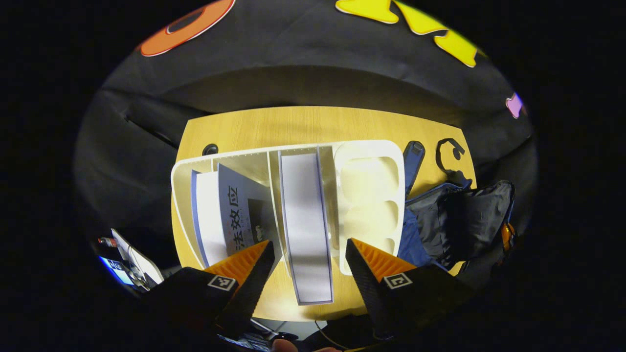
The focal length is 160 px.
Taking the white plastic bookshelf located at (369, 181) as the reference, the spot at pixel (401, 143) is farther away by 20.3cm.
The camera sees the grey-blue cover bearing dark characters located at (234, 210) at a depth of 14.2cm.
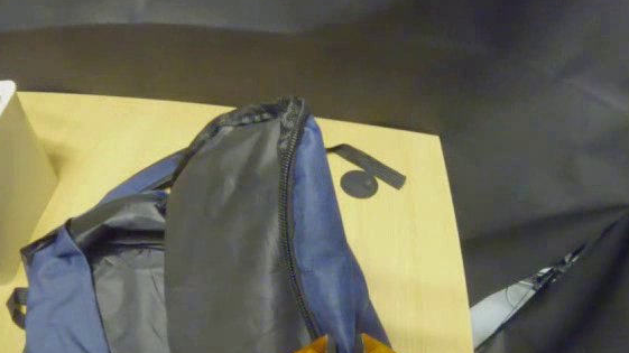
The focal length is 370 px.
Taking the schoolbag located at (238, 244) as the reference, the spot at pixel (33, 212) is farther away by 25.2cm.
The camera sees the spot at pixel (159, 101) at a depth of 66.9cm.
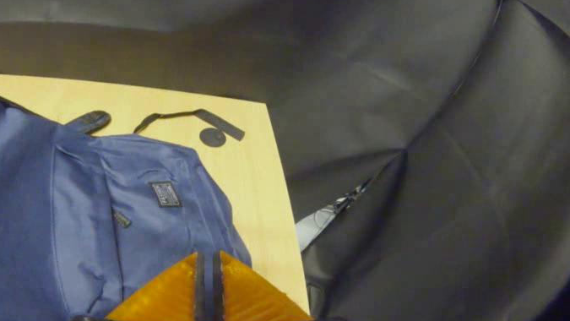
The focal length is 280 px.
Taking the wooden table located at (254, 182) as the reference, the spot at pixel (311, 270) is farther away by 66.2cm.
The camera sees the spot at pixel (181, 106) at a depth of 59.6cm.
